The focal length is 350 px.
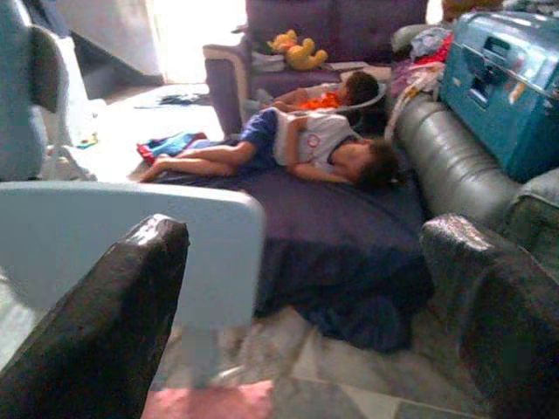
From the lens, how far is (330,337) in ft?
3.090

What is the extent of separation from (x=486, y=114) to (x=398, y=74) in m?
0.657

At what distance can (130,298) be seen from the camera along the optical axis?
65 mm

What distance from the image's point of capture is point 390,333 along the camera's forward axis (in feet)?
2.963

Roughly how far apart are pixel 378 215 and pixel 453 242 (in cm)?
92.7

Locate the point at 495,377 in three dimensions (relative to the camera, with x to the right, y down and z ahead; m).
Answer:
(0.044, 0.035, 0.072)

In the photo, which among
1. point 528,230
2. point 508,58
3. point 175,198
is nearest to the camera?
point 175,198

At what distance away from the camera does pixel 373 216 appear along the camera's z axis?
98.1 centimetres

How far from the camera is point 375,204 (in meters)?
1.023

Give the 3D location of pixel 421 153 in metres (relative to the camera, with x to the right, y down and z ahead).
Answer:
(0.421, -0.155, 1.052)

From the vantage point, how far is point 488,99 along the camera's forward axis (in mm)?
841

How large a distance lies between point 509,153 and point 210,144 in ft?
3.240

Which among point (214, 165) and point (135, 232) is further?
point (214, 165)

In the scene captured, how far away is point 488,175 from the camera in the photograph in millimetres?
757

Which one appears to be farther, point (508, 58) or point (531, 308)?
point (508, 58)

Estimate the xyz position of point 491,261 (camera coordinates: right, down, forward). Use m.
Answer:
(0.043, 0.011, 0.072)

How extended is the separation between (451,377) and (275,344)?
1.410 ft

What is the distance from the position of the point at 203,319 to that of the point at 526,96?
72.2 centimetres

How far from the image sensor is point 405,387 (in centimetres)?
83.3

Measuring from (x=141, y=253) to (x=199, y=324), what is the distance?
405mm

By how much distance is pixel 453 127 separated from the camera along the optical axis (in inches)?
38.76

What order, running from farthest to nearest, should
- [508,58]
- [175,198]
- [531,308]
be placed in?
[508,58]
[175,198]
[531,308]

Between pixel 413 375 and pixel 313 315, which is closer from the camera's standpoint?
pixel 413 375
